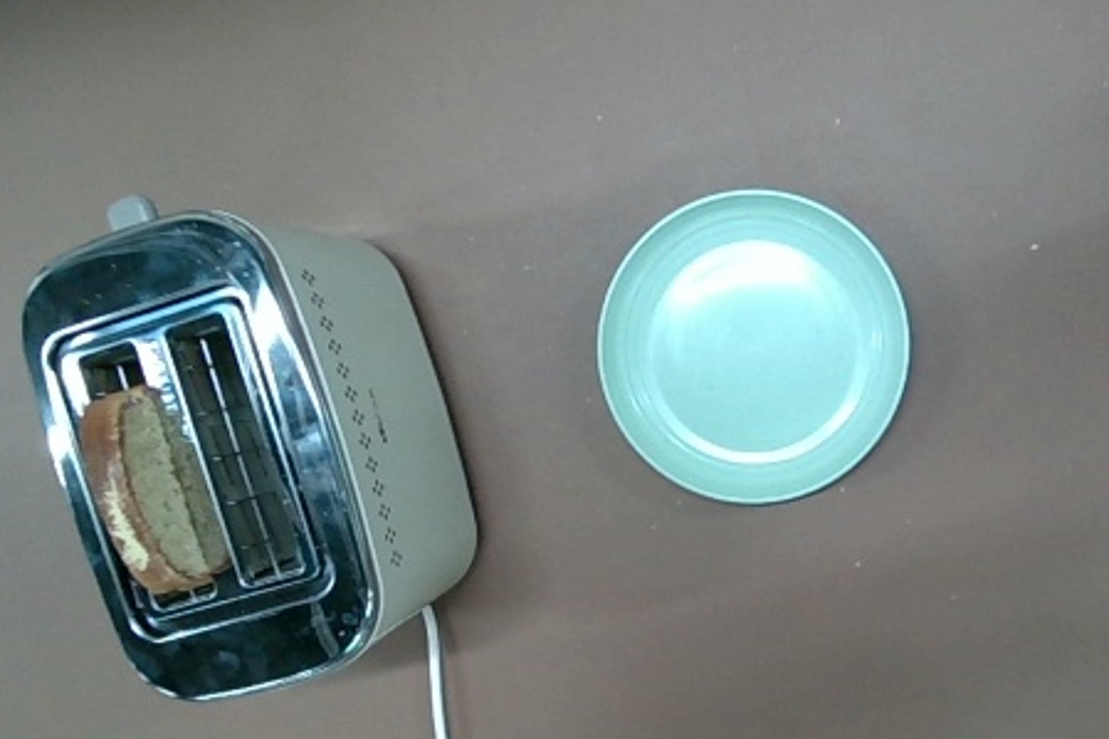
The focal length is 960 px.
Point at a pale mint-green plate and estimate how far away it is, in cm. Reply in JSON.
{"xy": [754, 332], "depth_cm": 62.4}
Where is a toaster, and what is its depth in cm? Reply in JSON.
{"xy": [275, 337], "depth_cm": 47.8}
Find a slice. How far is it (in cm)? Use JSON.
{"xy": [144, 475], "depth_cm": 46.1}
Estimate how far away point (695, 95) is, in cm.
62.1
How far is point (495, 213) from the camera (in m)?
0.643
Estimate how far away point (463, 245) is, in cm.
64.8
